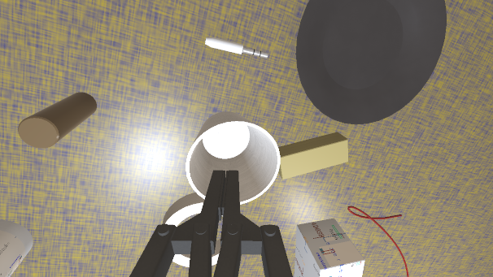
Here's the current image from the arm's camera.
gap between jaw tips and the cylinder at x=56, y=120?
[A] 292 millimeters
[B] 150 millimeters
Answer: B
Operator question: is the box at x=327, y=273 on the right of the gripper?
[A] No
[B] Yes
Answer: B
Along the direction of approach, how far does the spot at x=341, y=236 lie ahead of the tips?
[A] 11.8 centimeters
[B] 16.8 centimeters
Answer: A
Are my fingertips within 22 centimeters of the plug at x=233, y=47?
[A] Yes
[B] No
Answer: A
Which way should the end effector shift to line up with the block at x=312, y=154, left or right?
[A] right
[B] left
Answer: A
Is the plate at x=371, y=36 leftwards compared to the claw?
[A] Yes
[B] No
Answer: B
